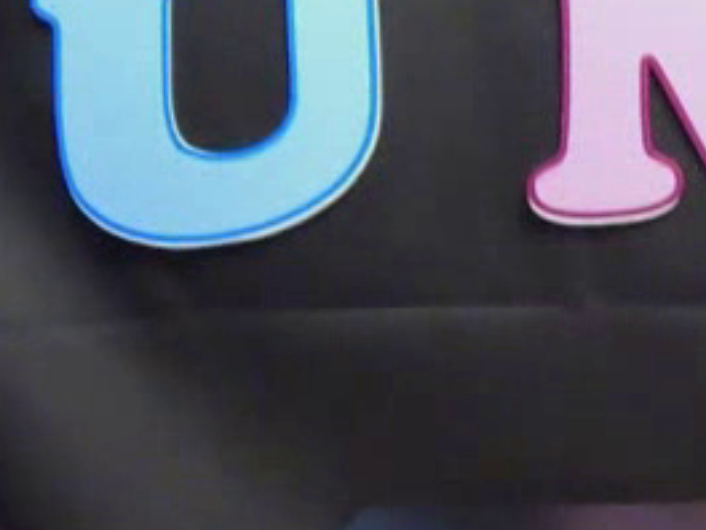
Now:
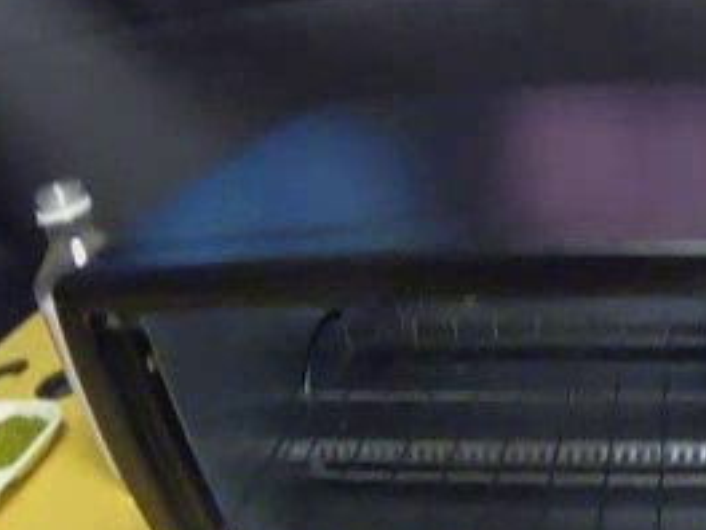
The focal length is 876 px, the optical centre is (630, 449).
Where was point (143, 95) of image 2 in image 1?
[156, 404]
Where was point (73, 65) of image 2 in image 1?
[80, 355]
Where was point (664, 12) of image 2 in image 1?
out of view
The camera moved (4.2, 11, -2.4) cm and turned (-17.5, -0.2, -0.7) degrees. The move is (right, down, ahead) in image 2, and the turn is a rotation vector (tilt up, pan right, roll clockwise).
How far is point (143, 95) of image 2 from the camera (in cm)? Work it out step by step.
Same point in image 1: (156, 404)
Lens distortion: too large to triangulate
Depth ≈ 62.8 cm
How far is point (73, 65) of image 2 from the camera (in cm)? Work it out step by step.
Same point in image 1: (80, 355)
Lens distortion: too large to triangulate
Depth ≈ 59.2 cm
